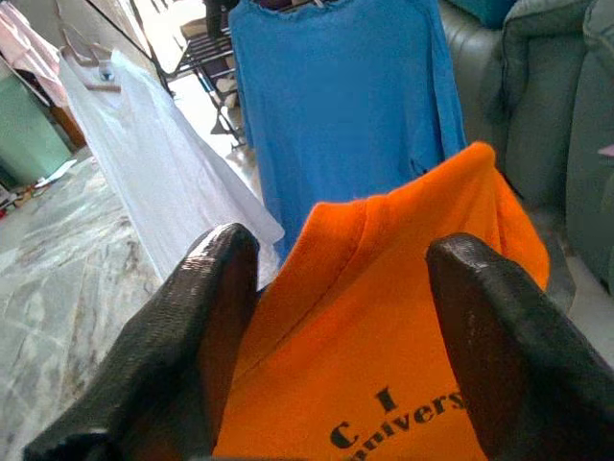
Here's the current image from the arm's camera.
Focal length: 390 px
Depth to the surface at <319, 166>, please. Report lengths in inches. 28.5 inches
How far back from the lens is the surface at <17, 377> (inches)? 44.1 inches
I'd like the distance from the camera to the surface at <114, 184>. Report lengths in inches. 27.8 inches
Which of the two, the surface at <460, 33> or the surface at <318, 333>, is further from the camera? the surface at <460, 33>
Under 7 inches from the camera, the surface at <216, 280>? yes
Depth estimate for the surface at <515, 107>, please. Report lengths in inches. 36.2 inches
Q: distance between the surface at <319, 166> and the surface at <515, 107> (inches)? 21.4 inches
